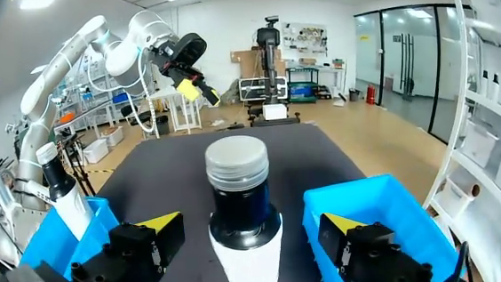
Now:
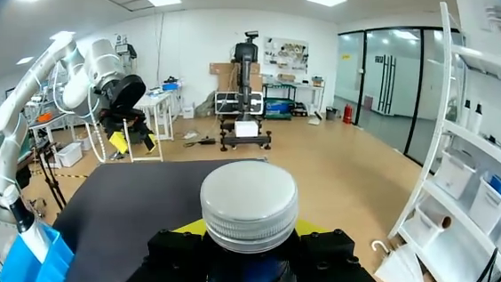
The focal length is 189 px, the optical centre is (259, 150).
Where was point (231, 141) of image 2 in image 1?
[260, 124]
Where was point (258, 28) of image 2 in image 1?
[277, 13]
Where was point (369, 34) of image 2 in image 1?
[384, 14]
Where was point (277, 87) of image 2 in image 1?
[300, 71]
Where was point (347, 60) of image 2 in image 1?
[366, 41]
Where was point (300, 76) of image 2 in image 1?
[321, 60]
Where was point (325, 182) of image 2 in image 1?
[357, 159]
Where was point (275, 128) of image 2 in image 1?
[302, 111]
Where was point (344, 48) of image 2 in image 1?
[361, 29]
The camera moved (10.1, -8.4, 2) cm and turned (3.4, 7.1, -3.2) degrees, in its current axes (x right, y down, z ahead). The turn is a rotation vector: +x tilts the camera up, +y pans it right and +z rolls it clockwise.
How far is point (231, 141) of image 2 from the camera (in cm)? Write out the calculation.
In image 1: (260, 124)
Lens distortion: small
With the camera's turn undone = (260, 124) rotated by (-3.4, -7.1, 3.2) degrees = (238, 135)
Shift in x = 238 - 231 = 7 px, too small to triangulate
Estimated depth ≈ 244.5 cm
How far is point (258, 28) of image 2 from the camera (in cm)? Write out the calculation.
In image 1: (277, 13)
Lens distortion: too large to triangulate
Estimated depth ≈ 363.6 cm
